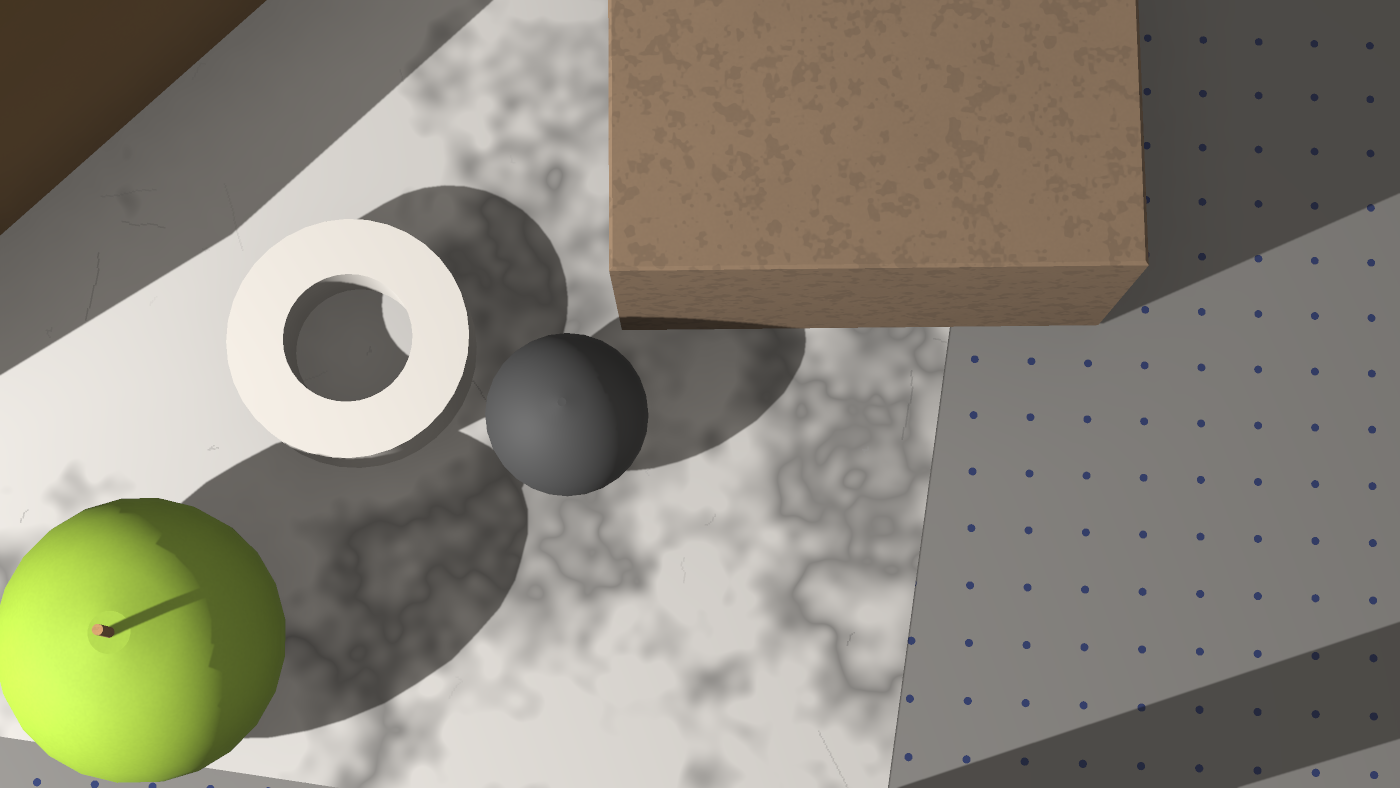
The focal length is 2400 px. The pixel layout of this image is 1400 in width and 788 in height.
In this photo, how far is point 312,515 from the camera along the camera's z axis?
1.978 ft

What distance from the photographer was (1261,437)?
604 millimetres

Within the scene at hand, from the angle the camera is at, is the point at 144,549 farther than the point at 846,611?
No

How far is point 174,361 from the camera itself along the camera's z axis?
0.609 meters

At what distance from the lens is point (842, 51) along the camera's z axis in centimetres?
54.4

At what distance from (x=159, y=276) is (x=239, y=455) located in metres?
0.051

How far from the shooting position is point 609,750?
593 millimetres

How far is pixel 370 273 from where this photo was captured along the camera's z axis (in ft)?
1.946

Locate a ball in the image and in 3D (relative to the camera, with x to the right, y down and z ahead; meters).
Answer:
(566, 414), at (-0.032, 0.005, 0.566)

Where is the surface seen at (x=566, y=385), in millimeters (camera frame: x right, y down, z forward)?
(-32, -2, 568)

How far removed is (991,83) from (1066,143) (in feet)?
0.071

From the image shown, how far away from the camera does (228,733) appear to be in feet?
1.820

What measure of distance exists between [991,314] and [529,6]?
0.476 feet

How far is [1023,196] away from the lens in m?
0.538

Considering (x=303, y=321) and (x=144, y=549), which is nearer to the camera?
(x=144, y=549)

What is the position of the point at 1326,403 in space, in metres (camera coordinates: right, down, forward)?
(0.158, 0.002, 0.606)

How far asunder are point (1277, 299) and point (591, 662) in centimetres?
19.7
